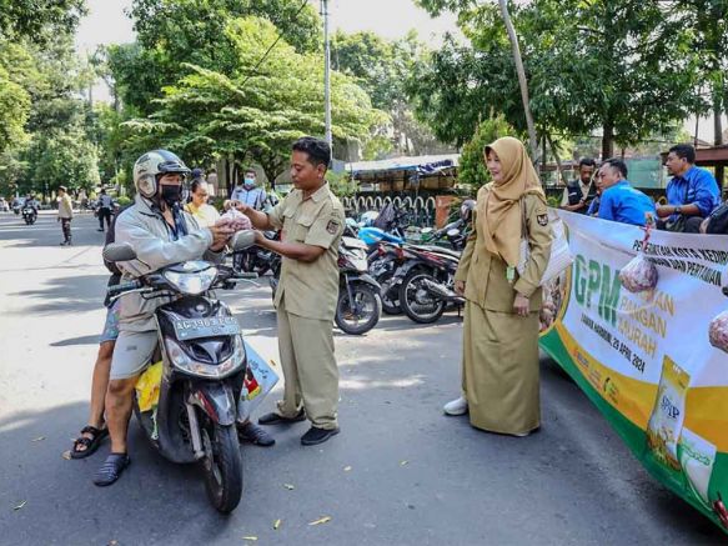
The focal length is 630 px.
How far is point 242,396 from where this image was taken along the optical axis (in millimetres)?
3327

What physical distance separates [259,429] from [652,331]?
7.54 ft

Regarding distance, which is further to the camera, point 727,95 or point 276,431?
point 727,95

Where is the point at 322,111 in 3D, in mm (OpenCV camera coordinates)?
(-1324, -5193, 20357)

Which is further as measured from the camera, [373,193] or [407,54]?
[407,54]

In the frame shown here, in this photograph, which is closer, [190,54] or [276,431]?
[276,431]

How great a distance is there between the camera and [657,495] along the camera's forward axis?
10.2 feet

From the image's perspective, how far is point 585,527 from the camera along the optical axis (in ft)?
9.26

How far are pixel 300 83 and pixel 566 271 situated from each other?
671 inches

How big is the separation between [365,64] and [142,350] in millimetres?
37302

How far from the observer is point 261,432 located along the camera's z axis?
151 inches

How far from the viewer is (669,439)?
271cm

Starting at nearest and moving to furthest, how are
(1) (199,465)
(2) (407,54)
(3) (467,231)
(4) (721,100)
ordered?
1. (1) (199,465)
2. (3) (467,231)
3. (4) (721,100)
4. (2) (407,54)

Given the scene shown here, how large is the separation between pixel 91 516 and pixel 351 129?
1900 centimetres

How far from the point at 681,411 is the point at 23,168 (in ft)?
221

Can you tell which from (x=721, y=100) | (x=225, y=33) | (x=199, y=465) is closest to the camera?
(x=199, y=465)

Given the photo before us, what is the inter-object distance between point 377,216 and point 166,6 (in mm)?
17361

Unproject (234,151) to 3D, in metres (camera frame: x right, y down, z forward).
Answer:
(-4.24, -3.96, 20.71)

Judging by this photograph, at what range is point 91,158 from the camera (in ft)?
183

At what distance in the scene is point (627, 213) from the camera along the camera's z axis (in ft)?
17.6

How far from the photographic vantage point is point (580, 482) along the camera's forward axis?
10.7 feet

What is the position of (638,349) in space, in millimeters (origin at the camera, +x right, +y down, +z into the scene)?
(1393, 386, 3171)

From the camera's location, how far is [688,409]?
2.55 m
